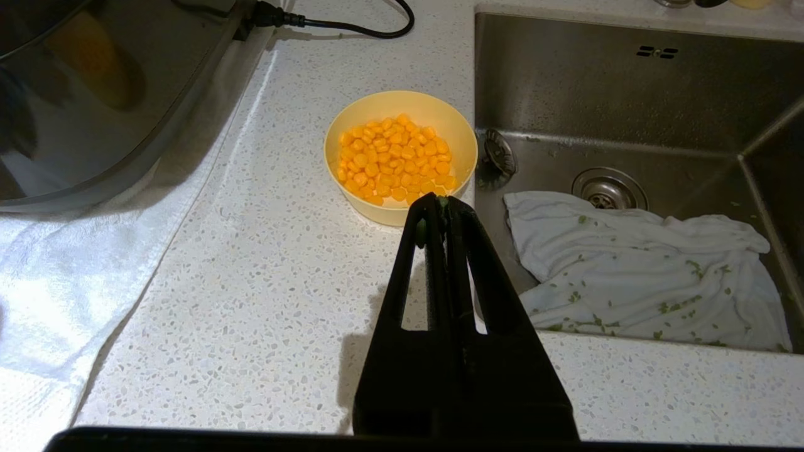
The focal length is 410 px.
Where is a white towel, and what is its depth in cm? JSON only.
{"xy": [79, 256], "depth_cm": 33.9}
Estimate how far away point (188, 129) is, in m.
0.397
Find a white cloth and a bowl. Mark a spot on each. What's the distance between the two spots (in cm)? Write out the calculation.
White cloth: pixel (646, 277), depth ~ 53.8 cm
Bowl: pixel (380, 105), depth ~ 33.3 cm
Gap across the image ~ 37.9 cm
Depth gap = 53.8 - 33.3 = 20.5 cm
Straight-line distance = sqrt(gap across the image**2 + depth gap**2) = sqrt(37.9**2 + 20.5**2) = 43.1 cm
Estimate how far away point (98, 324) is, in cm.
31.6
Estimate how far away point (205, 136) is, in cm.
40.1
